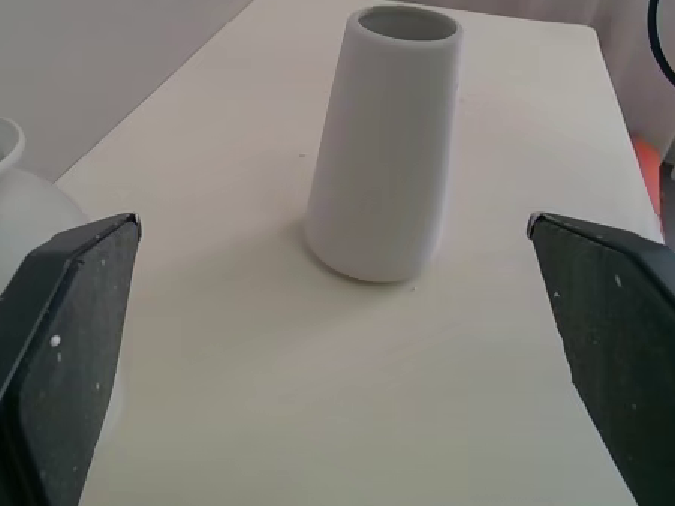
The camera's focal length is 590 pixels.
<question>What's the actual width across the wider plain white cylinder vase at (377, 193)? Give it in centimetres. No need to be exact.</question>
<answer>7</answer>
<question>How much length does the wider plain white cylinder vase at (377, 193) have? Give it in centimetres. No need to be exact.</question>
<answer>15</answer>
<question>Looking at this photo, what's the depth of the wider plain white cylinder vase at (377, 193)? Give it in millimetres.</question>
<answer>300</answer>
